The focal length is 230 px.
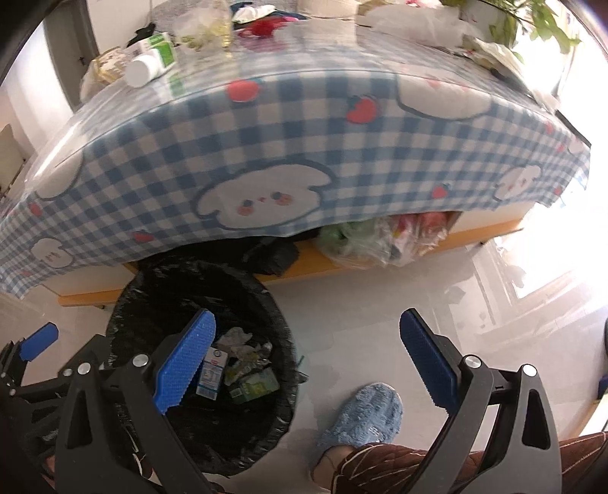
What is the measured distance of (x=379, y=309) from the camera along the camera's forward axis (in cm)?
50.8

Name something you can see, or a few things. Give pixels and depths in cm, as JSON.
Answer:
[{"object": "table", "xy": [266, 125], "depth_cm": 13.9}]

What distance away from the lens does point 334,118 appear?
0.142 meters

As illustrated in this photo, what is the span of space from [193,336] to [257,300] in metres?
0.176

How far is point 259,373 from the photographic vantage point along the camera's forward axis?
0.394 m

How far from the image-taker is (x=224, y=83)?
0.382 ft

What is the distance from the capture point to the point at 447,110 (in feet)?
0.452

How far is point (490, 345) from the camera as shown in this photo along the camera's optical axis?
44.4 cm

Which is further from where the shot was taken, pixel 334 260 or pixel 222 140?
pixel 334 260

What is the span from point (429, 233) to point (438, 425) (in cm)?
43.1

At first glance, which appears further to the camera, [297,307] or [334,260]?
[297,307]

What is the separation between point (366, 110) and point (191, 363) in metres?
0.178

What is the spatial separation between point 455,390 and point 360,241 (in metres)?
0.275

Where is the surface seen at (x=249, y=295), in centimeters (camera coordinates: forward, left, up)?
(27.1, 7.3, -5.7)

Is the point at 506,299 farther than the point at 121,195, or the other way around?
the point at 506,299

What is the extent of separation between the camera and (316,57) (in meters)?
0.140

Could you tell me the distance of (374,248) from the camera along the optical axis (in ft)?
1.041

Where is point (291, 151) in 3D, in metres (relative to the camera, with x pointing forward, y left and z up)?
(0.162, 0.014, 0.070)
